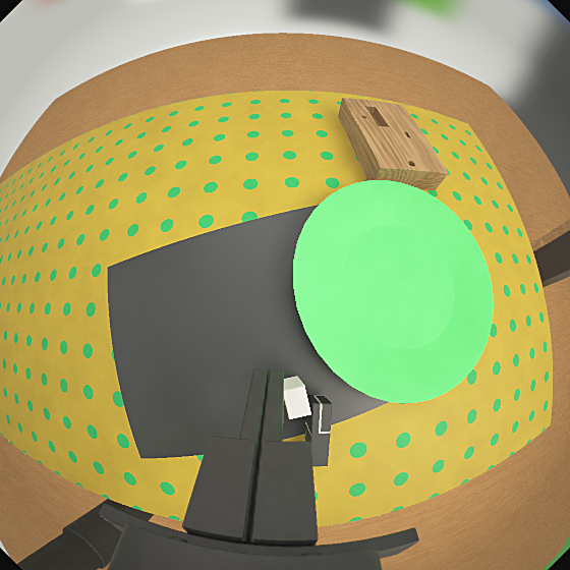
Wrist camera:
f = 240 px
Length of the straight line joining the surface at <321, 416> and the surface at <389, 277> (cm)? 15.9 cm.
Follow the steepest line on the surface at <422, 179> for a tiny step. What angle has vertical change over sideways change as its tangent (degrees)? 90°.
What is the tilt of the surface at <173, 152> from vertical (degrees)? 90°.
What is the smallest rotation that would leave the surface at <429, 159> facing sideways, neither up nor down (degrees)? 90°.
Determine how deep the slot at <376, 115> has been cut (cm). 1.5 cm.
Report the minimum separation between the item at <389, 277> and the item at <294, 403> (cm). 2.6 cm.
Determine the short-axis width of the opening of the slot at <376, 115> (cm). 1.9 cm.
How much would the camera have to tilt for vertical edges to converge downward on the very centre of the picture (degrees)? 16°.
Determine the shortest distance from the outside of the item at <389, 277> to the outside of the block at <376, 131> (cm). 0.6 cm.
